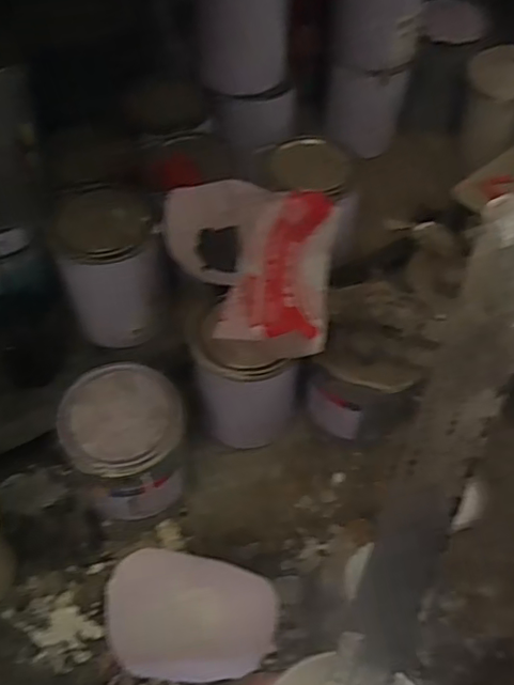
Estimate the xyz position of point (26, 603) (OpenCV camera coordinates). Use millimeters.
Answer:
(-212, 240, 568)

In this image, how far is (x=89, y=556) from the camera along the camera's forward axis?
23.25 inches

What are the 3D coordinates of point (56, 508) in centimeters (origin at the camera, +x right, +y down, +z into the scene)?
(-19.8, 16.4, 61.4)

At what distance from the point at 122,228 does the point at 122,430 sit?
0.625ft

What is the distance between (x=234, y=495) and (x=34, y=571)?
200 millimetres

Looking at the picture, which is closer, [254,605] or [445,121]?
[254,605]

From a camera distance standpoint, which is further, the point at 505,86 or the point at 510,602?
the point at 505,86

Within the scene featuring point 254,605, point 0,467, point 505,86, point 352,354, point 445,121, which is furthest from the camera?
point 445,121

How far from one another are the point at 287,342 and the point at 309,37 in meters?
0.492

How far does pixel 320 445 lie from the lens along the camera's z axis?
0.643m

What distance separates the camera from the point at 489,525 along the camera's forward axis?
59.8 centimetres

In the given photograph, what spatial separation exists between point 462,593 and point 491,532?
2.54 inches

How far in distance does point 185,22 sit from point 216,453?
1.692ft

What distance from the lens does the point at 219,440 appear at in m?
0.649

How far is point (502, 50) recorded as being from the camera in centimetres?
76.9

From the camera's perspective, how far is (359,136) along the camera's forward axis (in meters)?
0.813

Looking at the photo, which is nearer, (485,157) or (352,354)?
(352,354)

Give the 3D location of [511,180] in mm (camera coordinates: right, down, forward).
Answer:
(269, -172, 674)

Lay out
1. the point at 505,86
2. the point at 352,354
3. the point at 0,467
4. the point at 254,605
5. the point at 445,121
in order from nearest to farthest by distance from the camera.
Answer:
the point at 254,605 < the point at 352,354 < the point at 0,467 < the point at 505,86 < the point at 445,121

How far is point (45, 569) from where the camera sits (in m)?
0.578

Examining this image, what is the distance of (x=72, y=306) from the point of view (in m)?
0.645

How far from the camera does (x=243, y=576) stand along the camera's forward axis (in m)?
0.473
